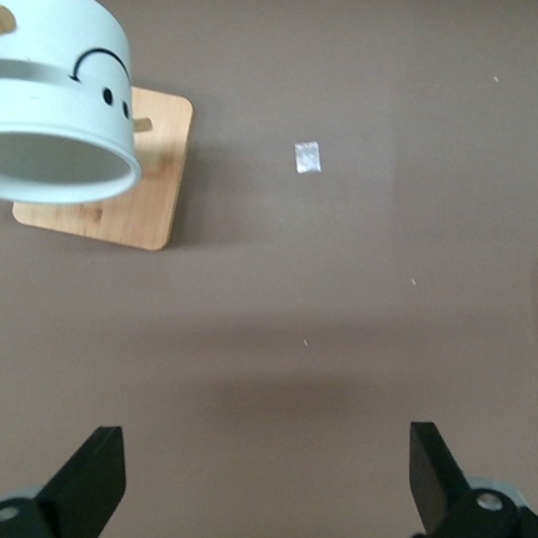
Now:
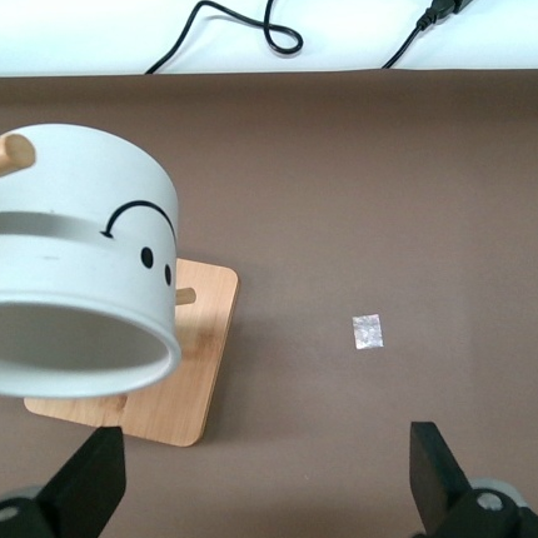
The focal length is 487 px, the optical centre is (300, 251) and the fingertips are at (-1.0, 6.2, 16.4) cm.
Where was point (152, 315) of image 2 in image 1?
[116, 142]
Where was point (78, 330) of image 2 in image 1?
[58, 153]
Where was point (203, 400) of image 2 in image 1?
[167, 214]
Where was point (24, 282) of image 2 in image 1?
[18, 115]
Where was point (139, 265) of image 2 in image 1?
[102, 103]
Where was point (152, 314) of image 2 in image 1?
[116, 141]
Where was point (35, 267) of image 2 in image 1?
[24, 104]
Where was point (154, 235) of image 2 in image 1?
[112, 78]
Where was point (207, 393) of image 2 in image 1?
[170, 208]
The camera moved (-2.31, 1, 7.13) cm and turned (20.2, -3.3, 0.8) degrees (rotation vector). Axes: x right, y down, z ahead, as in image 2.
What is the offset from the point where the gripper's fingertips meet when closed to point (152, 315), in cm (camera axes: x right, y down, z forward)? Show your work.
Same point in image 1: (116, 142)
Lens distortion: small
With the camera's turn undone = (116, 142) rotated by (-20.2, 3.3, -0.8) degrees = (150, 319)
Shift in y = 319 − 315 = 4 px, too small to triangulate
Estimated depth ≈ 17.6 cm
Right of the camera = (x − centre x) × depth ÷ focal length = (152 − 300) × 17.6 ÷ 487 = -5.3 cm
Down from the camera = (y − centre y) × depth ÷ focal length = (315 − 251) × 17.6 ÷ 487 = 2.3 cm
From the fingertips = (right, down, depth) − fingertips = (-5.3, 2.3, 17.6) − (-1.0, 6.2, 16.4) = (-4.3, -3.9, 1.2) cm
Between the fingers? no
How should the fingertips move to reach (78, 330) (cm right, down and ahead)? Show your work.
Same point in image 1: (58, 153)
Lens distortion: small
With the camera's turn undone = (58, 153) rotated by (-20.2, 3.3, -0.8) degrees = (94, 330)
Shift in x = 94 − 78 = 16 px
Pixels from centre = 94 − 300 = -206 px
Depth = (focal length × move right − pixels from centre × move ahead) ÷ shift = (487 × (-2.31) − (-206) × 7.13) ÷ 16 = (-1124.97 − (-1468.78)) ÷ 16 = 343.81 ÷ 16 = 21.5 cm
Right of the camera = (x − centre x) × depth ÷ focal length = (78 − 300) × 21.5 ÷ 487 = -9.8 cm
Down from the camera = (y − centre y) × depth ÷ focal length = (330 − 251) × 21.5 ÷ 487 = 3.5 cm
From the fingertips = (right, down, depth) − fingertips = (-9.8, 3.5, 21.5) − (-1.0, 6.2, 16.4) = (-8.8, -2.7, 5.1) cm
Between the fingers? no
